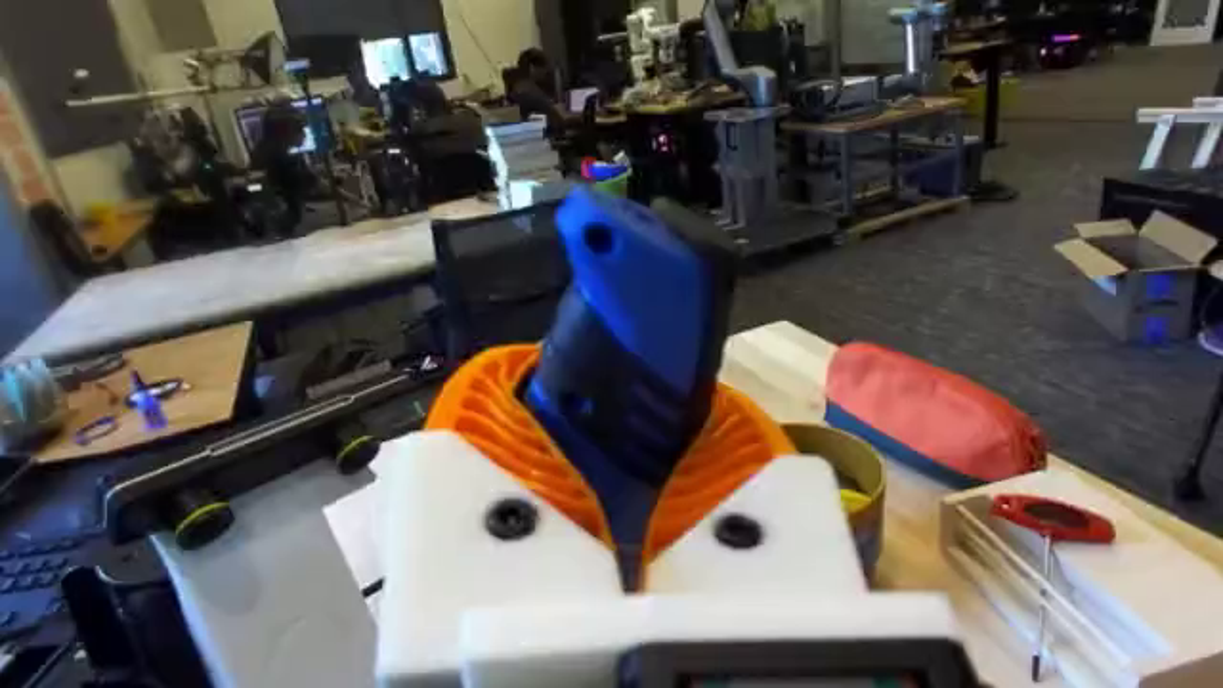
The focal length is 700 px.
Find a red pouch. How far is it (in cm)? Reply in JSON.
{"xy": [937, 421], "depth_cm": 65.1}
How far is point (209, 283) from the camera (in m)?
2.257
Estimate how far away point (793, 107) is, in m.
4.437
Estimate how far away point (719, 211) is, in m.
4.622
